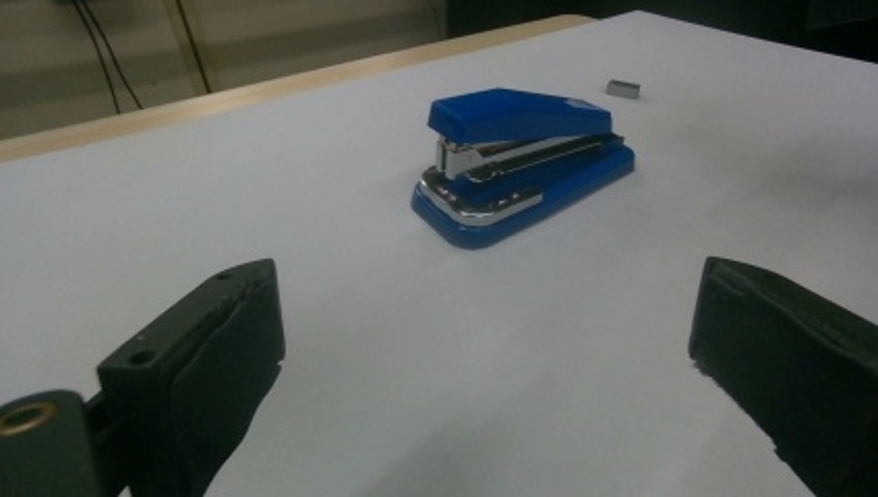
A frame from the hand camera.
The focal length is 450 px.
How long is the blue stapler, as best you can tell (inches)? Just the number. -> 4.3
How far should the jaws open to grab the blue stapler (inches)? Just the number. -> 2.8
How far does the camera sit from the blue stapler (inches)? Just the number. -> 9.2
